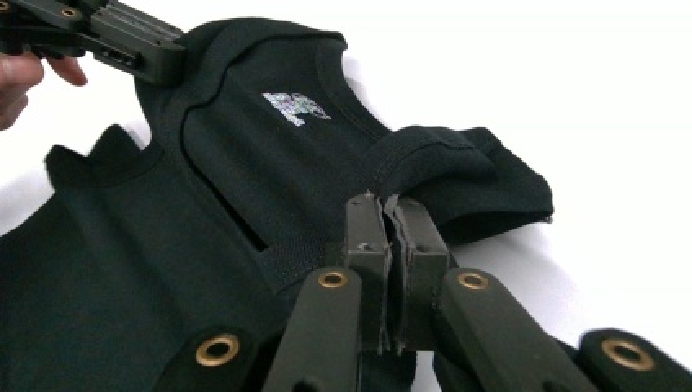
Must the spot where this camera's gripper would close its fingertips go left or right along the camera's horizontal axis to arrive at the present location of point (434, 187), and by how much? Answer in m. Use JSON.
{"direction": "right", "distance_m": 0.020}

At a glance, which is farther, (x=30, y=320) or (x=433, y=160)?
(x=30, y=320)

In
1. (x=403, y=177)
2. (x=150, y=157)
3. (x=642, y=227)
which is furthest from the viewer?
(x=150, y=157)

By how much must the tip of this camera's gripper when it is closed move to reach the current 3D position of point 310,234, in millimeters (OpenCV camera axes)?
(-21, 7, 11)

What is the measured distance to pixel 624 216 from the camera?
15.7 cm

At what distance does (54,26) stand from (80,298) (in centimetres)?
15.8

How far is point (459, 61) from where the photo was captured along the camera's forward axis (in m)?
0.225

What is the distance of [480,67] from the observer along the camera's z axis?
8.59 inches

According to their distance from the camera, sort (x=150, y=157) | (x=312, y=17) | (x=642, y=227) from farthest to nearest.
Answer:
(x=312, y=17) > (x=150, y=157) > (x=642, y=227)

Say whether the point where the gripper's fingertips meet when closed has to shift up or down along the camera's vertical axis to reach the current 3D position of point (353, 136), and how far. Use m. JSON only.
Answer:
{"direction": "up", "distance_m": 0.034}

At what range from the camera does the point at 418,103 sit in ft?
0.716

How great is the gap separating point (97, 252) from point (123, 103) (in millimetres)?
149

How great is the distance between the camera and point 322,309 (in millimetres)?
61

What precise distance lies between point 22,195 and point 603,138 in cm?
41.5

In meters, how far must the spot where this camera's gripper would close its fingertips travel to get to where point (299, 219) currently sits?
0.032

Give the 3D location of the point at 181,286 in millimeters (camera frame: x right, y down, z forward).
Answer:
(-92, 51, 199)

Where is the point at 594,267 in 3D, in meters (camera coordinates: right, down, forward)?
(0.107, 0.030, 0.151)

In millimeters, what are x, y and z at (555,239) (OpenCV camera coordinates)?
(95, 20, 160)

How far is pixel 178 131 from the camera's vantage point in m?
0.187

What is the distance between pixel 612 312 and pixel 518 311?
0.379 feet

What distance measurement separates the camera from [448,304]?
65 mm

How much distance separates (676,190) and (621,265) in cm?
4.4

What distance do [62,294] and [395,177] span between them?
0.796 ft

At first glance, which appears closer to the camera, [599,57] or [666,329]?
[666,329]

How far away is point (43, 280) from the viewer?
238mm

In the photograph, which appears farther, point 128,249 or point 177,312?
point 128,249

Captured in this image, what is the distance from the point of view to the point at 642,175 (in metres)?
0.162
